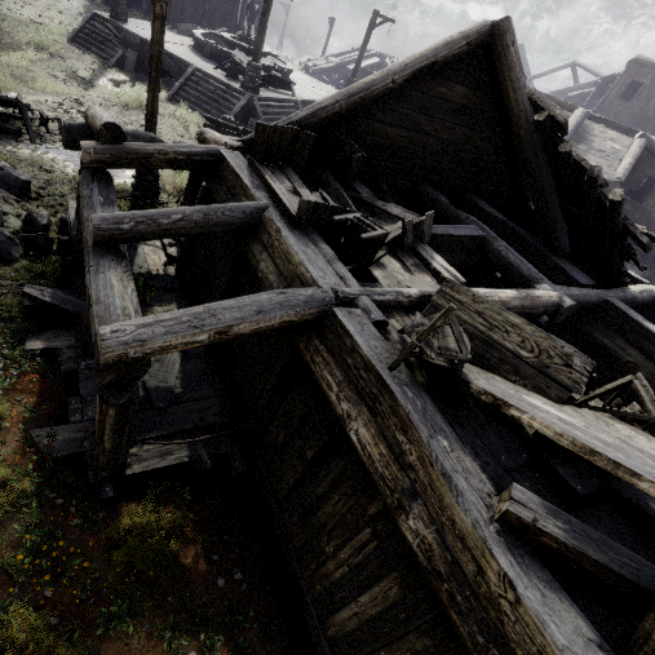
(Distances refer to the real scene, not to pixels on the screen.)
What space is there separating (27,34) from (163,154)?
21.7m

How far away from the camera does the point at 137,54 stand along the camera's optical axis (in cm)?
2197

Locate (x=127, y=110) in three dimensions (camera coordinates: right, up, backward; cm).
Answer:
(-852, 913, -1729)

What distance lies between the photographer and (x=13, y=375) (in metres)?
5.97

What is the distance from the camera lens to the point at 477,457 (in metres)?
3.81

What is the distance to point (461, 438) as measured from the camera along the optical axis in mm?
3950

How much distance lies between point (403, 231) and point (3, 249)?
7.93 m

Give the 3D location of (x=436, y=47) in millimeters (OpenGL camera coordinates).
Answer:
(1992, 5239, -8253)

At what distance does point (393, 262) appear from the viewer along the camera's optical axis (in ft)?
22.0

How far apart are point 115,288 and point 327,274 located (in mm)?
2585

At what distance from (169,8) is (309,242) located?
4375cm

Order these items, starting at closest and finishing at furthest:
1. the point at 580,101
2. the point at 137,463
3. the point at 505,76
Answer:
the point at 137,463
the point at 505,76
the point at 580,101

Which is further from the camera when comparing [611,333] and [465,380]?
[611,333]

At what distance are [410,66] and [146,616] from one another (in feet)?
31.9

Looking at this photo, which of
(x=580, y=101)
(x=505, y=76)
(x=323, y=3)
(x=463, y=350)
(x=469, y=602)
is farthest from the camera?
(x=323, y=3)

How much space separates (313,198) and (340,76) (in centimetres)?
4096

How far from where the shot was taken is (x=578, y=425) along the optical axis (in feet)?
11.8

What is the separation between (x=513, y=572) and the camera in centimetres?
298

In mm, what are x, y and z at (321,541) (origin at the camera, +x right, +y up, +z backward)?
(-90, -2577, -4834)

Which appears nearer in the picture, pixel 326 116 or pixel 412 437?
pixel 412 437

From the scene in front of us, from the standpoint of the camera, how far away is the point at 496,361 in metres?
4.75

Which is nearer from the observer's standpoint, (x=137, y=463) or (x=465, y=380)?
(x=465, y=380)

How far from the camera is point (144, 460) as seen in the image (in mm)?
5681
